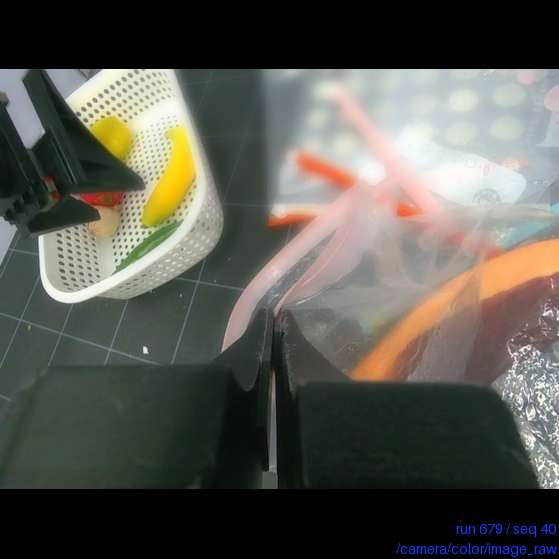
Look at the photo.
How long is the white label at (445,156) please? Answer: 13 cm
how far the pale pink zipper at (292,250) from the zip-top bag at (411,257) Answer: 20 cm
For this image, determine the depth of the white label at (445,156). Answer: 35 cm
